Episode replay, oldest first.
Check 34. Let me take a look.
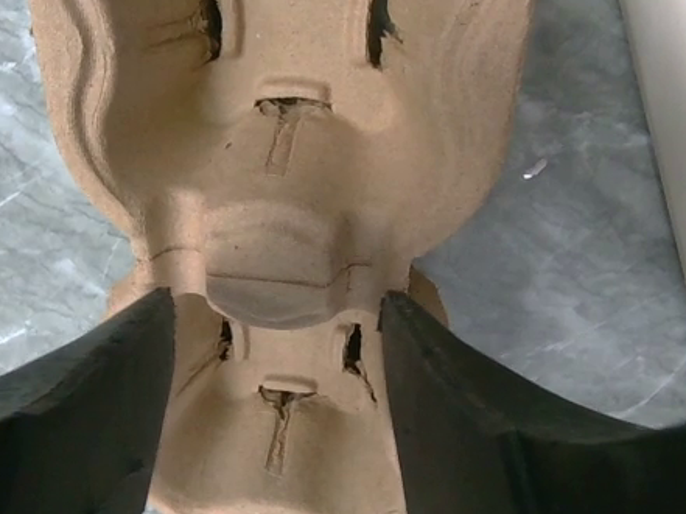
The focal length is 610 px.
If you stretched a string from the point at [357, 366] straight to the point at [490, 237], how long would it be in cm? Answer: About 6.6 cm.
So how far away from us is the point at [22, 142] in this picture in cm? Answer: About 21.5 cm.
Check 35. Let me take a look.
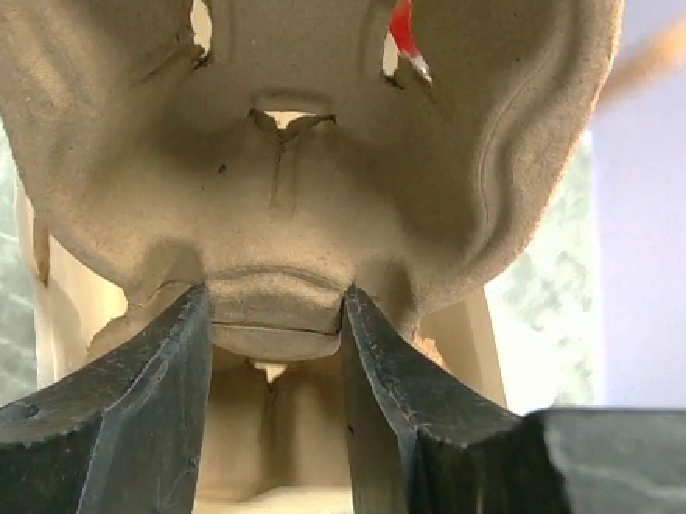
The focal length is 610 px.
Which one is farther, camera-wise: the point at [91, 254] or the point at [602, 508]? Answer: The point at [91, 254].
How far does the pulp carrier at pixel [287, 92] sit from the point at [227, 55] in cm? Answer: About 1.6 cm.
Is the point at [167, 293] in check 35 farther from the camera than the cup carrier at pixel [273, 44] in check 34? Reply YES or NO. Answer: NO.
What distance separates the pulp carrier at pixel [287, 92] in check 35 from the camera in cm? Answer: About 13.3 cm.
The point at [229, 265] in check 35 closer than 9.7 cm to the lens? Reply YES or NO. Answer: NO.
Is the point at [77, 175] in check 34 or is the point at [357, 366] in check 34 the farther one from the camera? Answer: The point at [357, 366] in check 34.
